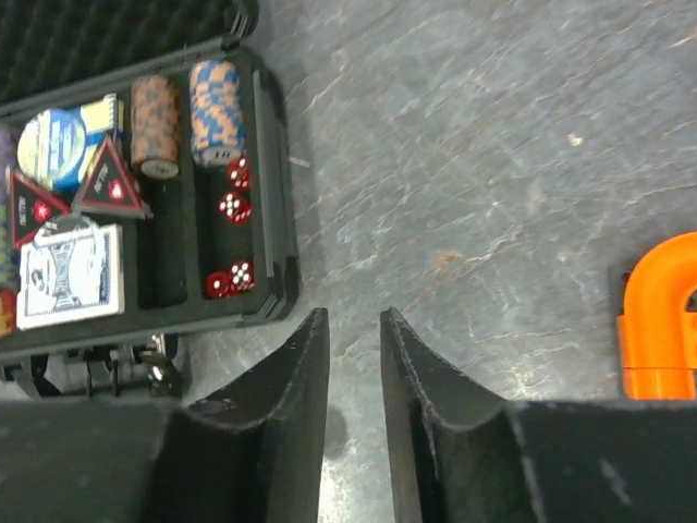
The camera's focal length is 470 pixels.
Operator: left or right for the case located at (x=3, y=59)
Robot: left
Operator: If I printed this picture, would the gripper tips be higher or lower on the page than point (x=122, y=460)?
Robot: higher
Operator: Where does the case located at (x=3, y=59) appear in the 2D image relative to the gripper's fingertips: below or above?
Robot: above
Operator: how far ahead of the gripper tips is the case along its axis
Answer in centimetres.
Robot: 30.8
